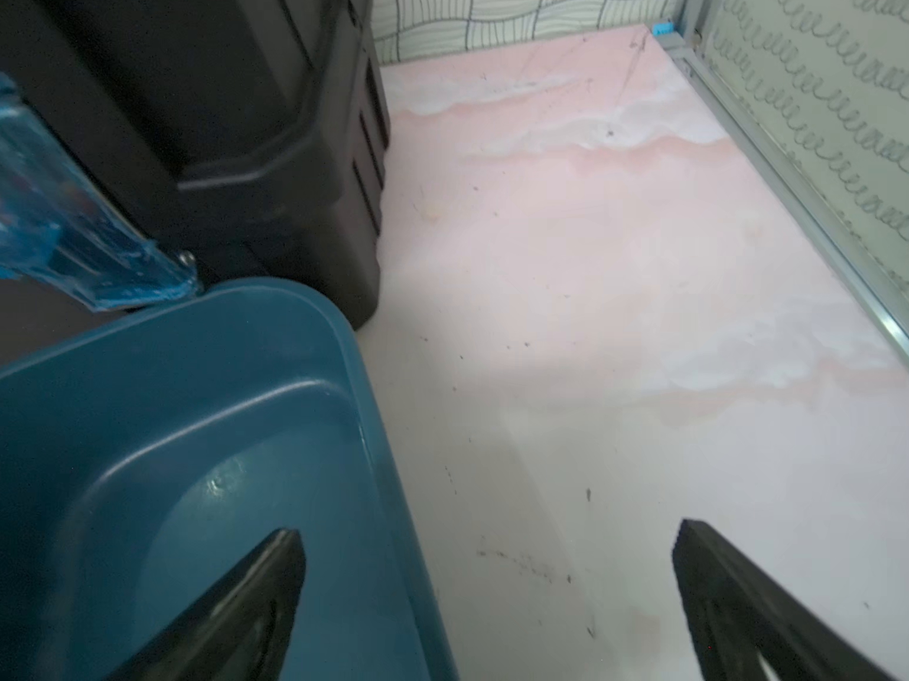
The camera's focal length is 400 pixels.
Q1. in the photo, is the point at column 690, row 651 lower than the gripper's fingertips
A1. yes

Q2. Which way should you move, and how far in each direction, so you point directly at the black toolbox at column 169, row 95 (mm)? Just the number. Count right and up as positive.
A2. [-84, +90]

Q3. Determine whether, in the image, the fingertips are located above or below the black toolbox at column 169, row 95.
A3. below

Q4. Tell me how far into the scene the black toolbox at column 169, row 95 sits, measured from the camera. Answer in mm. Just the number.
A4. 104

